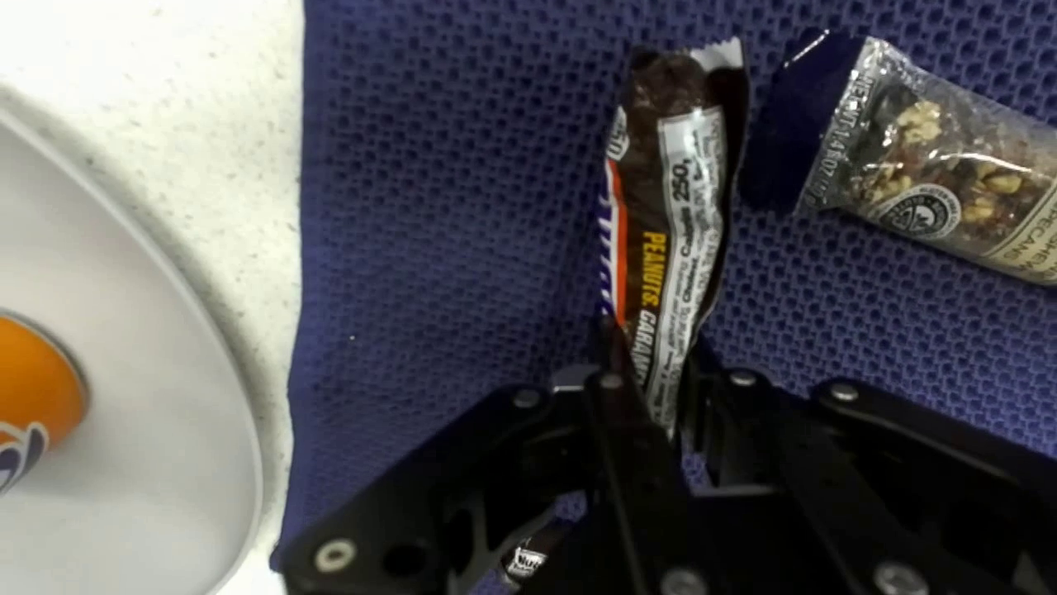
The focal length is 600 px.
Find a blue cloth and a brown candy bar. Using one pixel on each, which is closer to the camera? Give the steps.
Blue cloth: at (447, 207), depth ≈ 17.5 cm
Brown candy bar: at (673, 224), depth ≈ 13.3 cm
Depths: 13.3 < 17.5
Closer to the camera: brown candy bar
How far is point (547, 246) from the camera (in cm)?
17.8
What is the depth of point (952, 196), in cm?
14.8
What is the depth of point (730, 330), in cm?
18.9
